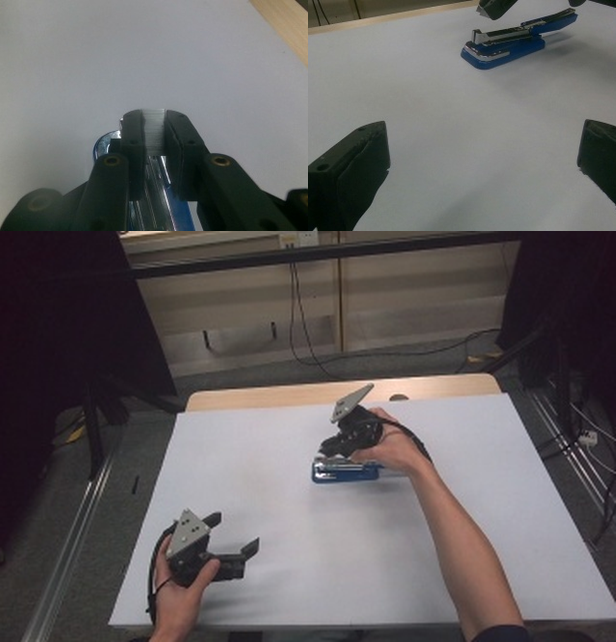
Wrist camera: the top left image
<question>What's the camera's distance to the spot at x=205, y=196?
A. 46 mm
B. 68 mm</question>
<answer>B</answer>
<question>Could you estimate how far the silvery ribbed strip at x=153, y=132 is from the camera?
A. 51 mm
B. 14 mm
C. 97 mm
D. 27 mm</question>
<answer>C</answer>
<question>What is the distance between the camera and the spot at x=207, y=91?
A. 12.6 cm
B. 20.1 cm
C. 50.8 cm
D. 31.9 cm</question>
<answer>B</answer>
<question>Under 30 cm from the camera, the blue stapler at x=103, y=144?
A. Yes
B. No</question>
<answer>A</answer>
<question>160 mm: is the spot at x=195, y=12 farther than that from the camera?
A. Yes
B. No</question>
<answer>A</answer>
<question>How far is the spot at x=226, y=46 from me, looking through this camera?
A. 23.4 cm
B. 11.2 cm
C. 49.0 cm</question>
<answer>A</answer>
